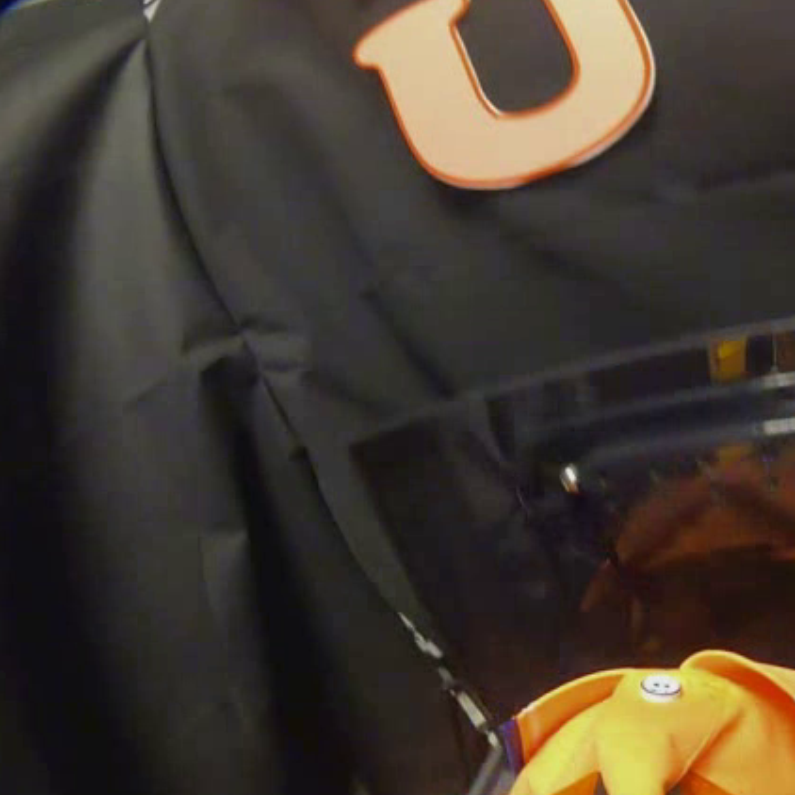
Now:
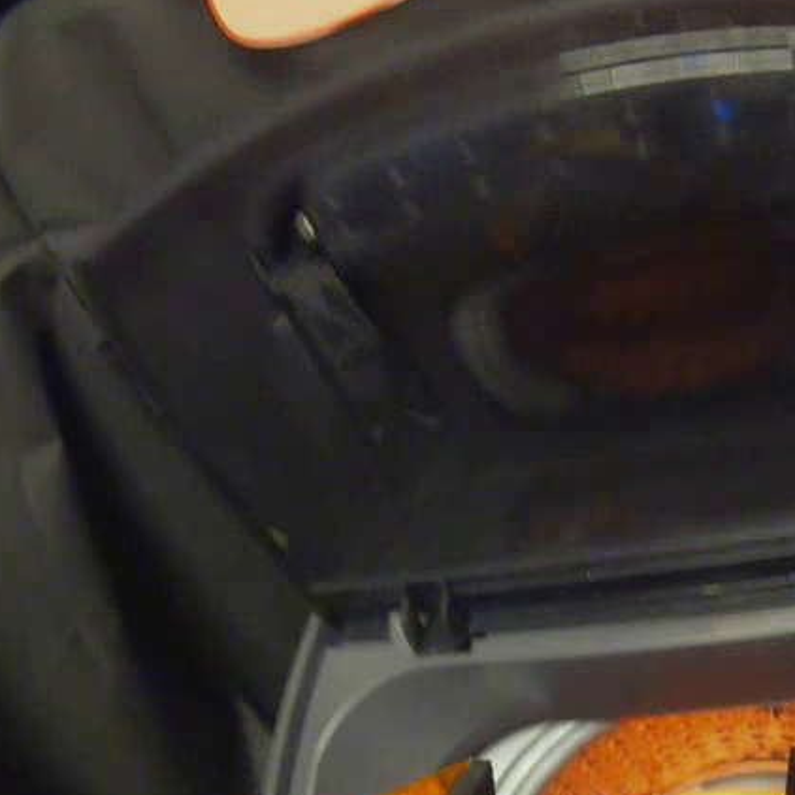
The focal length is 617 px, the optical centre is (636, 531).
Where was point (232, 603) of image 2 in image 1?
[378, 700]
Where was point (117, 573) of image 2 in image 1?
[276, 655]
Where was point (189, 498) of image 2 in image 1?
[356, 601]
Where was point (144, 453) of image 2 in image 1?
[321, 554]
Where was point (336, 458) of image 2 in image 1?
[552, 633]
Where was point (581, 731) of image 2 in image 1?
out of view
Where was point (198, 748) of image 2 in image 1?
out of view
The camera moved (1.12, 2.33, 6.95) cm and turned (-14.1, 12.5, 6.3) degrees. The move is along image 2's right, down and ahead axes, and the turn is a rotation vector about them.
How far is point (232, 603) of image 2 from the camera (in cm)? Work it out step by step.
In image 1: (378, 700)
Lens distortion: too large to triangulate
Depth ≈ 66.8 cm
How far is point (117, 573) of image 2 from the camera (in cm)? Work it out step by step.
In image 1: (276, 655)
Lens distortion: too large to triangulate
Depth ≈ 49.6 cm
